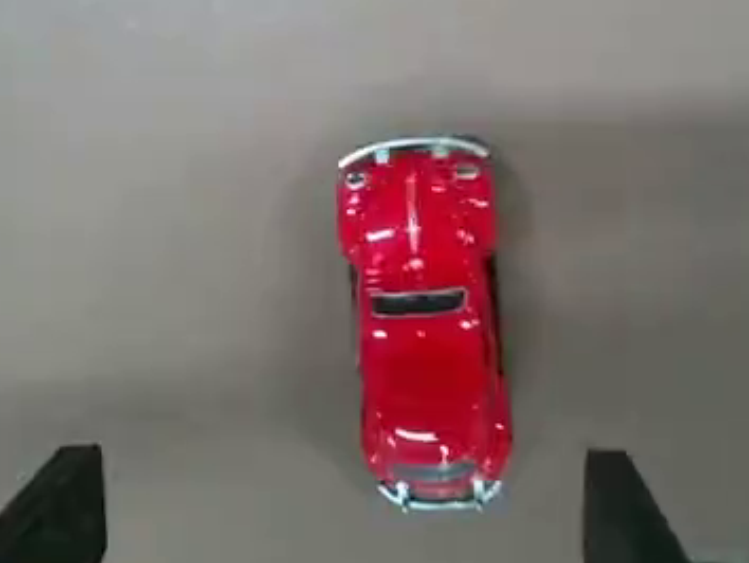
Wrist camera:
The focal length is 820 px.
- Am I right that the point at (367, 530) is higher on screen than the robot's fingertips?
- no
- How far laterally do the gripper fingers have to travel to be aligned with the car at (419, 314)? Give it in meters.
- right 0.014 m
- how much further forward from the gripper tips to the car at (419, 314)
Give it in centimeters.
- 7.6 cm
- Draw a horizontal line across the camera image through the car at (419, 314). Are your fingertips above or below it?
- below
